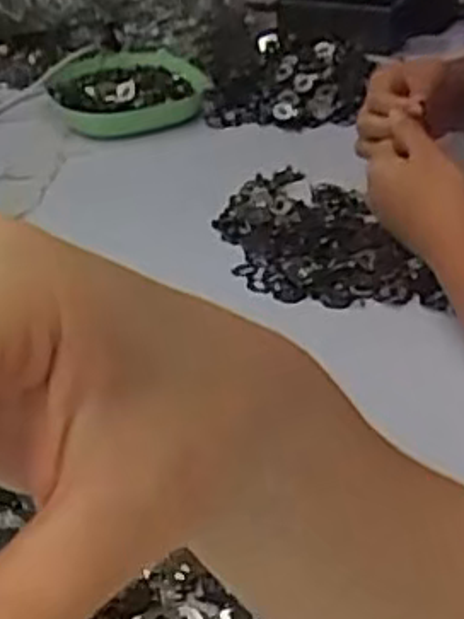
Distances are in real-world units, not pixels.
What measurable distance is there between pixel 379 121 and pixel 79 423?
1.863 ft

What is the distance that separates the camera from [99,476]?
0.474 feet

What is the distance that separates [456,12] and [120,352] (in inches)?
42.19

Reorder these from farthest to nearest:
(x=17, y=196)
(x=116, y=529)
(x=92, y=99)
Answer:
1. (x=92, y=99)
2. (x=17, y=196)
3. (x=116, y=529)

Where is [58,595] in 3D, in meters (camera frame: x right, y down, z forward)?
(-0.025, 0.042, 0.135)

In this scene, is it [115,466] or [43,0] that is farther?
[43,0]

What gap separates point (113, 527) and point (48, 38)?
957 mm

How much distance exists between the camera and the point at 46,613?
13.3 cm

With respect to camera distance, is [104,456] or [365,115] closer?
[104,456]

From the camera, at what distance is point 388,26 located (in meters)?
1.03

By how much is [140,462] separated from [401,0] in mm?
1008

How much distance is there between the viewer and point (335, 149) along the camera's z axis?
2.700 feet

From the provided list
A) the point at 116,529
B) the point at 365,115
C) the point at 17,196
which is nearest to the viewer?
the point at 116,529

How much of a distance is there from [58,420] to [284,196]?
1.993 feet

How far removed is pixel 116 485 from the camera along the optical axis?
0.476 ft

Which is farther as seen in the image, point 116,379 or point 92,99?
point 92,99

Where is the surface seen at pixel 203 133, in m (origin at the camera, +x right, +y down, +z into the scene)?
(-0.026, -0.160, 0.875)

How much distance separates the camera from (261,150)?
85.5 centimetres

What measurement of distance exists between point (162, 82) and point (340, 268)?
13.26 inches

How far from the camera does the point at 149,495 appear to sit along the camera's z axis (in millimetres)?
147

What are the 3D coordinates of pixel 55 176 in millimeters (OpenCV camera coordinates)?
(-147, -110, 787)

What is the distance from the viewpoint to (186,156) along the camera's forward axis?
2.790 ft

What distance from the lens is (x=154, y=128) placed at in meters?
0.86
